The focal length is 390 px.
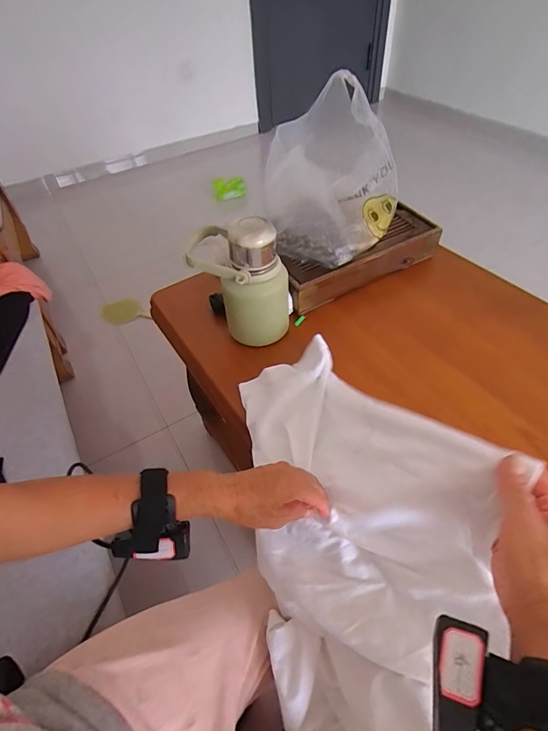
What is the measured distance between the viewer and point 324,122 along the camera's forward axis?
0.737 metres

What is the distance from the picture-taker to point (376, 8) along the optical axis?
209.0 cm

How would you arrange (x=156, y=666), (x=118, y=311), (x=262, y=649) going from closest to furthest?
(x=156, y=666)
(x=262, y=649)
(x=118, y=311)

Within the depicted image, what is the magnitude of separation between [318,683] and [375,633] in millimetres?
134

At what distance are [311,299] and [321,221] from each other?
0.145 m

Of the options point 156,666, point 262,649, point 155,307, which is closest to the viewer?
point 156,666

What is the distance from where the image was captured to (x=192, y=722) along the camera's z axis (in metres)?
0.387

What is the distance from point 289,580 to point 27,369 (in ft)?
1.810

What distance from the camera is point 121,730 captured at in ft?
1.178

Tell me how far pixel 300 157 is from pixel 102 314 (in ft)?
3.052

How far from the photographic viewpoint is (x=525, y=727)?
0.696ft

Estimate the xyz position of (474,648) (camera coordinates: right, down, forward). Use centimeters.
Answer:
(12.8, 18.1, 25.1)

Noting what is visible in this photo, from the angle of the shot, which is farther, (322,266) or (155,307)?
(155,307)

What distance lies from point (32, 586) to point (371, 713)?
39.6 centimetres

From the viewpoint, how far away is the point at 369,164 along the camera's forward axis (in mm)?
678

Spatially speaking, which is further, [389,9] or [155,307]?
[389,9]

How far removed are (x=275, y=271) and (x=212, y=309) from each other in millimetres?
177

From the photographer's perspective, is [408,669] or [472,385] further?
[472,385]

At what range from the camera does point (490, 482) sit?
1.072 ft

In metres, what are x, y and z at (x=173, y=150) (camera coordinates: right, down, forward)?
(-0.491, -1.051, 1.922)

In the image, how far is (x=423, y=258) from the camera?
0.749 metres

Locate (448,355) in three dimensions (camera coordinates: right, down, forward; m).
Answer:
(0.273, -0.016, 0.616)

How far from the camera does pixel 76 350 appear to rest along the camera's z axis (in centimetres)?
144.2
